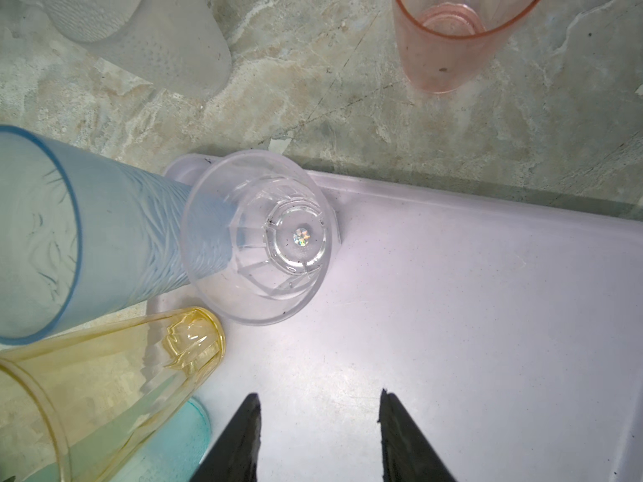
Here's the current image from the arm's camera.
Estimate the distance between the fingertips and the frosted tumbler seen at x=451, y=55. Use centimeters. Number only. 16.5
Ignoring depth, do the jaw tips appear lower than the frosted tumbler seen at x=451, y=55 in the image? yes
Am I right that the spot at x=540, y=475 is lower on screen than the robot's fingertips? yes
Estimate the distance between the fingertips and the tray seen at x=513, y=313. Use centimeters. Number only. 17.2
